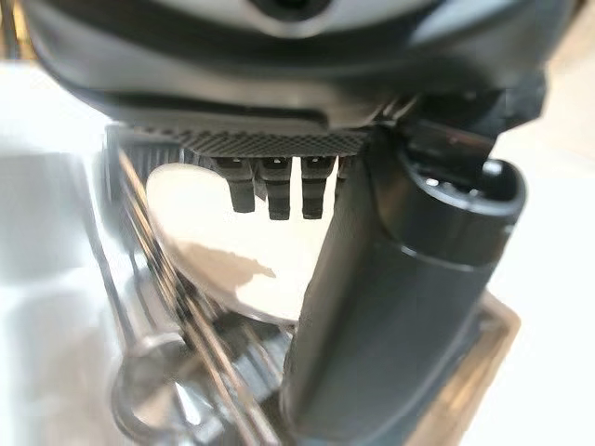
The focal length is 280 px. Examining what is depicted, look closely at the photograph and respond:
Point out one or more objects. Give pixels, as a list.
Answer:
- plate (228, 266)

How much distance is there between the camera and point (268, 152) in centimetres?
8.1

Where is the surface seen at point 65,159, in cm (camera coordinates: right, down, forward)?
(-26.4, -8.1, 30.7)

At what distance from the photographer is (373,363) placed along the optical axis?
0.072 meters

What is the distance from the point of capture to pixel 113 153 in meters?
0.305

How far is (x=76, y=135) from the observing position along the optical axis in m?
0.301

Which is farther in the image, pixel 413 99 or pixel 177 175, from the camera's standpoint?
pixel 177 175

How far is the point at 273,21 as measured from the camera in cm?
4.3

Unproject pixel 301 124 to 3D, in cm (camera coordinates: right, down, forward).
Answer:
(-0.2, -2.4, 6.3)

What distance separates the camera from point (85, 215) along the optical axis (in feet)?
1.139

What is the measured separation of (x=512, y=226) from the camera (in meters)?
0.056

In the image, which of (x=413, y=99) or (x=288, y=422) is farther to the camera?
(x=288, y=422)

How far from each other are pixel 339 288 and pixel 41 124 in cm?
37.0

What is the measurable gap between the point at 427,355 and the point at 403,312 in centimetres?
1.5

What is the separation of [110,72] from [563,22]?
73 millimetres

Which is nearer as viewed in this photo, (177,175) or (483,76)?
(483,76)

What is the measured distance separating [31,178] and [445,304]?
0.414 meters

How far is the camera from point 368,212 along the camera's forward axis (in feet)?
0.192
